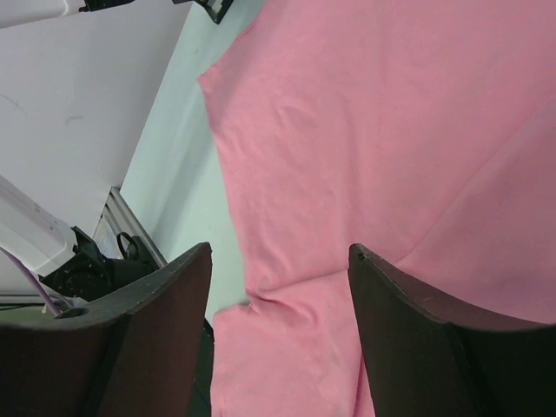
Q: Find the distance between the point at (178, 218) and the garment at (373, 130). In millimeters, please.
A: 342 millimeters
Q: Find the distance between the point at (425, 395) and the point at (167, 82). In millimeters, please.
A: 711 millimeters
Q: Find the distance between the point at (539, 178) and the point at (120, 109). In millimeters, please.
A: 724 millimeters
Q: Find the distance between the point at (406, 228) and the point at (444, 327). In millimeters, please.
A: 218 millimeters
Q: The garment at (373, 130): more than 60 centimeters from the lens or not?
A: No
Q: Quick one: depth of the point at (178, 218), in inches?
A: 20.9 inches
